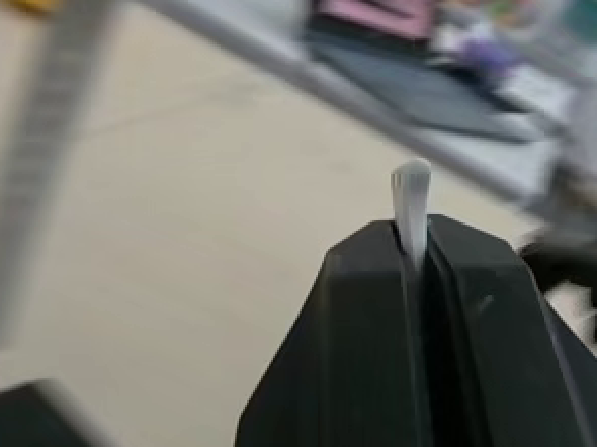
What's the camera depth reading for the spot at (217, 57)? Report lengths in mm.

759 mm.

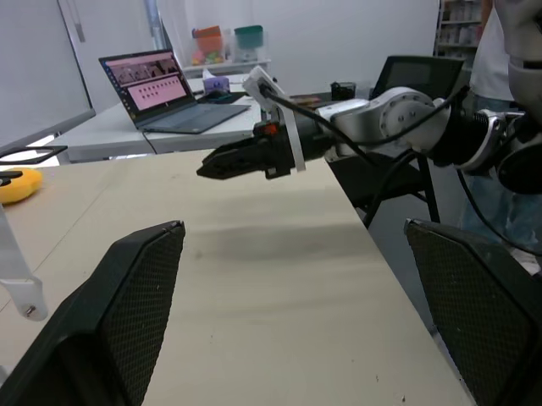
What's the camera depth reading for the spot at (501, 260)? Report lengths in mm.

69 mm.

